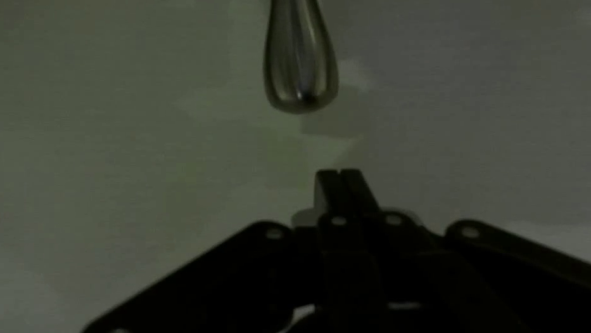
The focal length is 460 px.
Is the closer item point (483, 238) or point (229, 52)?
point (483, 238)

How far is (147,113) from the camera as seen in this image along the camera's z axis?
323mm

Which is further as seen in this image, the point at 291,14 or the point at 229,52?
the point at 229,52

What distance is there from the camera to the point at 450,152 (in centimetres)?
29.2

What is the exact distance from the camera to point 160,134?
324 millimetres

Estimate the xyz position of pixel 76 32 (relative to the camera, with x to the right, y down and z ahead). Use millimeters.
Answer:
(-157, -96, 320)

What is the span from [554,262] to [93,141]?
1.001ft

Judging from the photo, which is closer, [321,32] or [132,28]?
[321,32]

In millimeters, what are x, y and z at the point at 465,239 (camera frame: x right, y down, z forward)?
(43, 19, 124)

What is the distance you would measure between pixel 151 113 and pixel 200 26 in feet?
0.231

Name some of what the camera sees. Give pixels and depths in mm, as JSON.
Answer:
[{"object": "wall", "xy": [73, 150], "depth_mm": 335}, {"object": "handle", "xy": [301, 65], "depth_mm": 163}]

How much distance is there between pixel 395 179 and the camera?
301 mm

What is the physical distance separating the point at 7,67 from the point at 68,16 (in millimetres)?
64

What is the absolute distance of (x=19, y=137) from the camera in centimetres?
33.9

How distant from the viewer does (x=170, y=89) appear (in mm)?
318

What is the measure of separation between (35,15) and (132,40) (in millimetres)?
77

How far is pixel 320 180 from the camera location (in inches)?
6.35

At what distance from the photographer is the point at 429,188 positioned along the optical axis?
298mm
